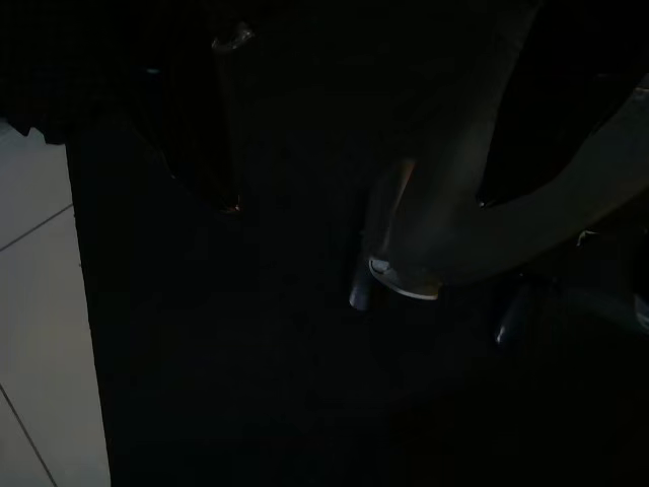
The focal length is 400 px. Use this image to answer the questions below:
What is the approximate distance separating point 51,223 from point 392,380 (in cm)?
62.1

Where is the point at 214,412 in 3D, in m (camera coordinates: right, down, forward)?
(-0.175, 0.255, 0.632)

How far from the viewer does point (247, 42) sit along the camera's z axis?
2.373 feet

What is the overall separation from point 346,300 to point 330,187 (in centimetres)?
19.0

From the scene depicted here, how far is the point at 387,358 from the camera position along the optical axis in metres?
0.631

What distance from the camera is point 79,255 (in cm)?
66.2

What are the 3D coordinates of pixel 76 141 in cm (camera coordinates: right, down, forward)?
(-41.9, -18.4, 67.0)

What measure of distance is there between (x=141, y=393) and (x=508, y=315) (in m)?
0.594

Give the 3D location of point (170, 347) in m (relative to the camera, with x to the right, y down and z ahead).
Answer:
(-0.248, 0.155, 0.643)

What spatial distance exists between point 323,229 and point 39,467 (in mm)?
589

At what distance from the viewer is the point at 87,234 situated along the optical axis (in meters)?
0.662

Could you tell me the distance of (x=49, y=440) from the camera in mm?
634

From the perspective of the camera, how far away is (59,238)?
66.6cm

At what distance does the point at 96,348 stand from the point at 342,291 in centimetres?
40.8

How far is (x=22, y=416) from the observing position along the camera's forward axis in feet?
2.092

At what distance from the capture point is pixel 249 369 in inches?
25.05

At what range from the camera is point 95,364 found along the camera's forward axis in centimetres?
64.3

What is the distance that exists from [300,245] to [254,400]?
25.7 centimetres
